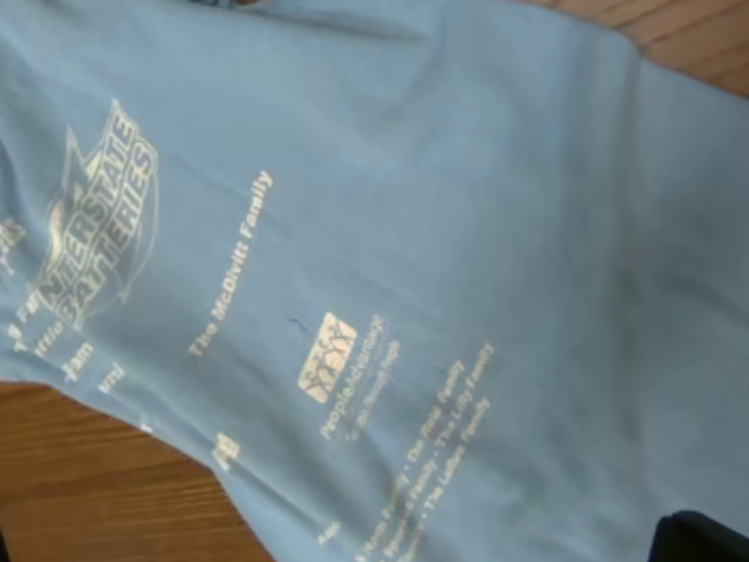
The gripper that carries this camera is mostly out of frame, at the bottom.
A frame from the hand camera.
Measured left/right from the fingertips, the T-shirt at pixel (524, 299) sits 8.1 centimetres to the right.
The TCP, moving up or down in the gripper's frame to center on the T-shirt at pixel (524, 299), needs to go 5.0 centimetres down.
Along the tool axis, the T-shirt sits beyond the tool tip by 18.8 centimetres.
